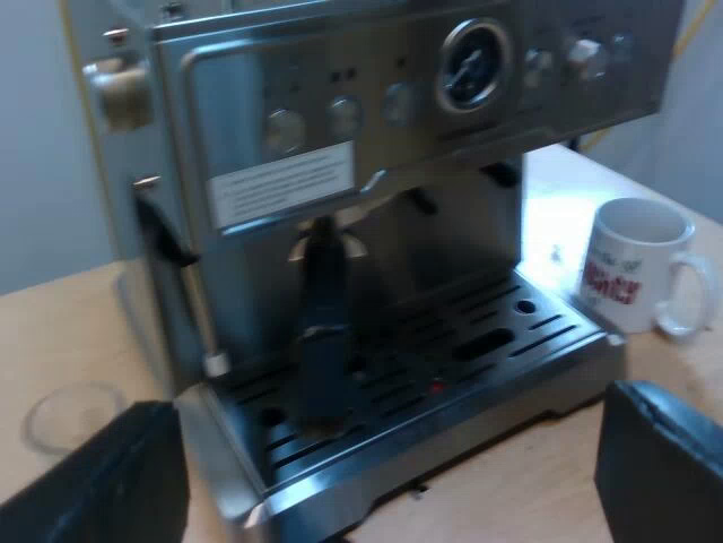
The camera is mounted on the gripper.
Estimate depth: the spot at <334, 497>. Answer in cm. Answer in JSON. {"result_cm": 41.5}
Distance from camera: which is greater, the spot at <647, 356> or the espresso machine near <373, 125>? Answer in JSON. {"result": "spot at <647, 356>"}
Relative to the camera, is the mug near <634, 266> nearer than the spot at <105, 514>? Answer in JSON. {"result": false}
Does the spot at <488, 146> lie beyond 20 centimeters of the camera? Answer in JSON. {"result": true}
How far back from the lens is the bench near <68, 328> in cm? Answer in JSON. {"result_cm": 61.4}
